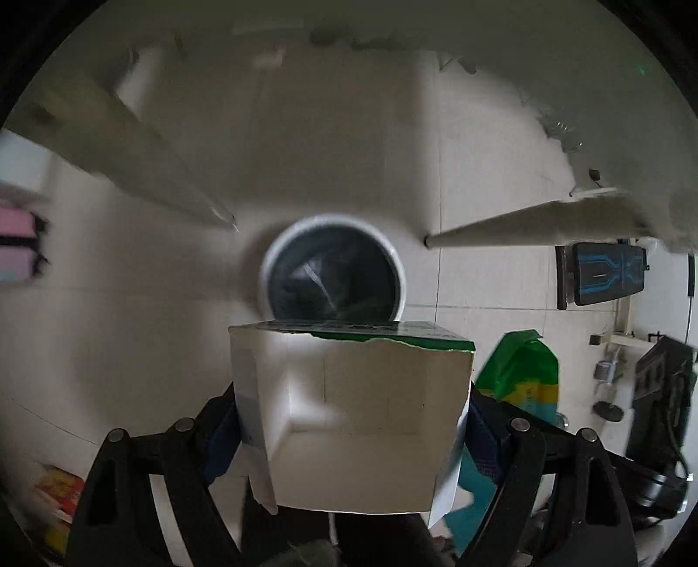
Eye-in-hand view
- round white-rimmed trash bin pixel: (334, 266)
- depth of the surface at (570, 273): 0.86 metres.
- pixel of the opened white cardboard box: (349, 415)
